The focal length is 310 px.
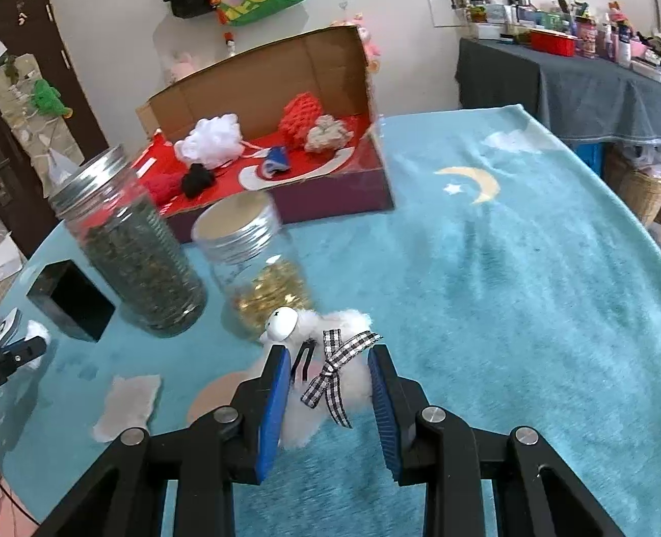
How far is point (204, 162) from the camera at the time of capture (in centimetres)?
36.9

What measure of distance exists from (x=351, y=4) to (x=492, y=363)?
1.319 meters

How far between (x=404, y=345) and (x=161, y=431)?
0.483ft

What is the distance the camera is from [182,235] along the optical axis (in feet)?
0.883

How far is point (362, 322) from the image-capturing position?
5.00 inches

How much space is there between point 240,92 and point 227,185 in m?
0.178

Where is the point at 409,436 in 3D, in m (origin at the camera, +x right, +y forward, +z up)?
(0.020, 0.070, -0.043)

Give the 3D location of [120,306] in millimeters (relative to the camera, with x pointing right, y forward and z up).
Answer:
(-195, 243, -35)

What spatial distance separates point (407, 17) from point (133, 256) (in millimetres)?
1304

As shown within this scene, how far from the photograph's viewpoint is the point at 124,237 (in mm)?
151

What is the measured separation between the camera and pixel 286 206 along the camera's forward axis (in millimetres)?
237

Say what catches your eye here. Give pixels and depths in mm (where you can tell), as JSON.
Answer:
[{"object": "fluffy white plush sheep", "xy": [324, 357], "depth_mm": 120}, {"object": "cluttered side table", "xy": [610, 82]}]

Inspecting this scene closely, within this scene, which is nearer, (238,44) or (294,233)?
(294,233)

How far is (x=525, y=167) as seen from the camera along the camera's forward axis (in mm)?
245

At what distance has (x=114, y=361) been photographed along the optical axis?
196mm

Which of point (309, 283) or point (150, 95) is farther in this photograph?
point (150, 95)

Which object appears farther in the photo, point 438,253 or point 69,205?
point 438,253

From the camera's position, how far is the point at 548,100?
0.499m
